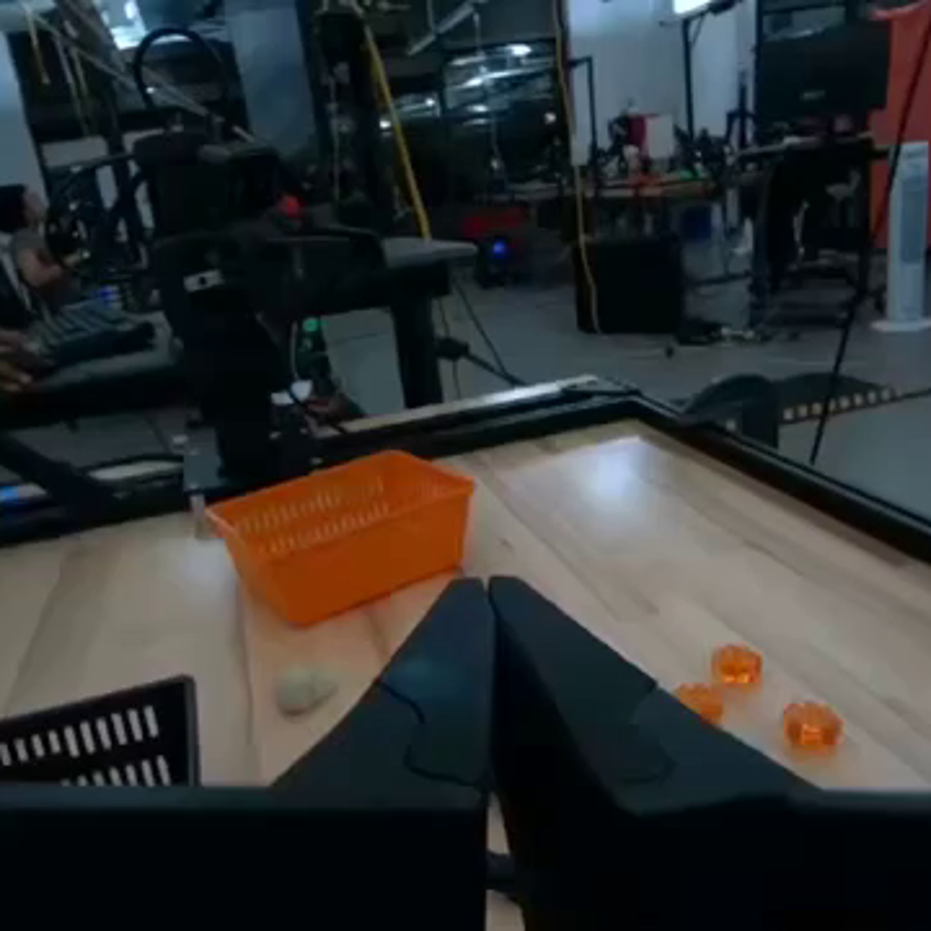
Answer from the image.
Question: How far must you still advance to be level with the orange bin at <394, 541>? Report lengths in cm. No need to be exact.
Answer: Estimated 38 cm.

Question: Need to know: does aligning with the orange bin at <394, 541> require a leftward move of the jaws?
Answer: Yes

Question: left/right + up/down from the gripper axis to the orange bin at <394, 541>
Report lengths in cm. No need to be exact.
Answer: It's 2 cm to the left and 17 cm down in the gripper's frame.

